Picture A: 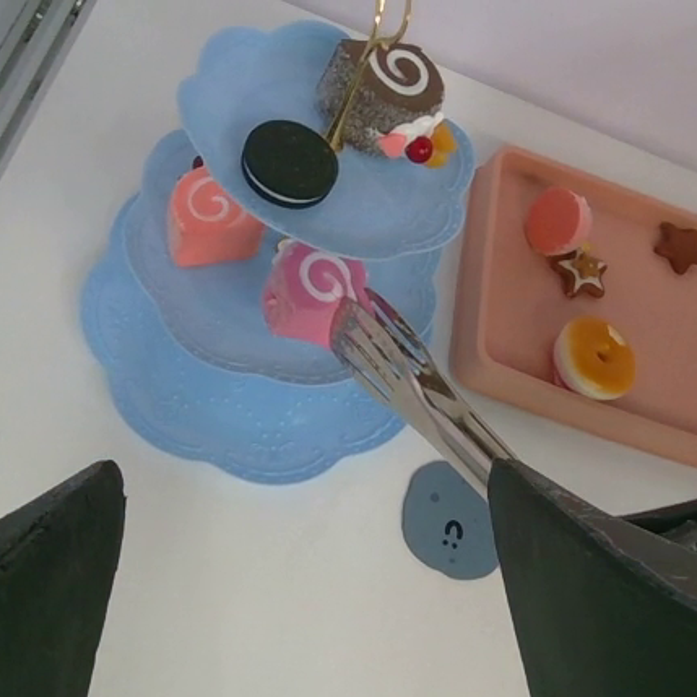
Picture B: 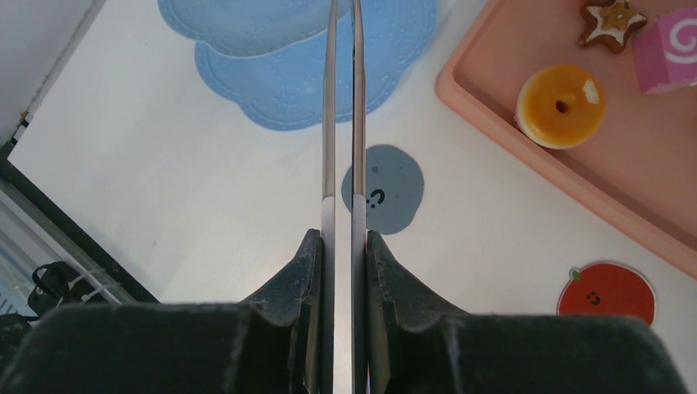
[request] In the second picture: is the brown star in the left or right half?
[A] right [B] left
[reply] A
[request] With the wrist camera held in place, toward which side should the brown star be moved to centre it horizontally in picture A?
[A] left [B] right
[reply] A
